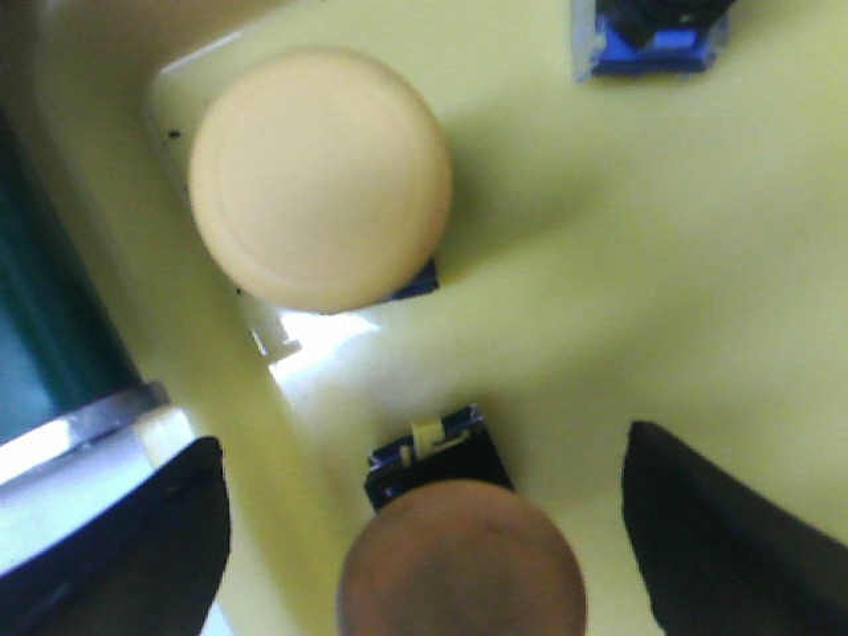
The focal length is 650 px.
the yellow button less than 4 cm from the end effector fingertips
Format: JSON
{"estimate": false}
